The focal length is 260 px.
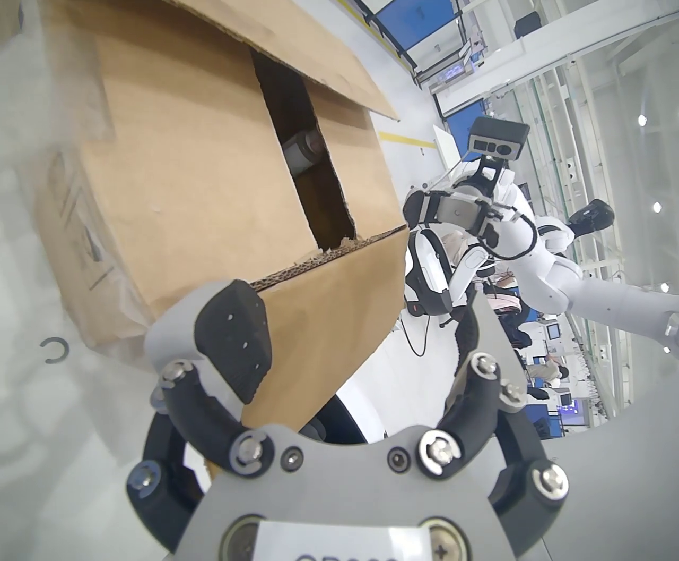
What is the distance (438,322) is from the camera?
2.787 m

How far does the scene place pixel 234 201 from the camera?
5.30 inches

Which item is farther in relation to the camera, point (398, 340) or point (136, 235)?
point (398, 340)

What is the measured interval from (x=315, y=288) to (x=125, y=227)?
0.107 metres

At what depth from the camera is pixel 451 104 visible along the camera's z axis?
4904mm

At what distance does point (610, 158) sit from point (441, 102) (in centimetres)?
358.7

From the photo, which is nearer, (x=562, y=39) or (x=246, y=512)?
(x=246, y=512)

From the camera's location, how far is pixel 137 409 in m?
0.200

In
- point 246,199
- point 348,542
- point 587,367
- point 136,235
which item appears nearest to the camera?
point 348,542

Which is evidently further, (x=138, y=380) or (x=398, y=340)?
(x=398, y=340)

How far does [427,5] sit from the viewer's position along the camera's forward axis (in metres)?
2.962

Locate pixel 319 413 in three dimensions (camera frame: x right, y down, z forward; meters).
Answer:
(-0.087, 0.423, 0.802)

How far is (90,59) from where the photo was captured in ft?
0.289

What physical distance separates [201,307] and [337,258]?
0.119 metres

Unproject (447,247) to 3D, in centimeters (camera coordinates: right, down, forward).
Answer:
(93.4, -30.3, 234.1)

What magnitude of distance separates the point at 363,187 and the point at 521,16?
6501 mm

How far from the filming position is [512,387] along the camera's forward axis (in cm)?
7.8

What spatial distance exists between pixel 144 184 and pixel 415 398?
2169 millimetres

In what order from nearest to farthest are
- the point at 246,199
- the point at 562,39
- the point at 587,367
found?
the point at 246,199, the point at 562,39, the point at 587,367

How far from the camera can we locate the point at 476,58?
4.337 m

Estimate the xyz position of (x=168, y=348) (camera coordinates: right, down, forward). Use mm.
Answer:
(-57, 22, 79)

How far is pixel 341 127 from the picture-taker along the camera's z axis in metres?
0.256

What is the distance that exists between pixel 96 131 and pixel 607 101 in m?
7.321
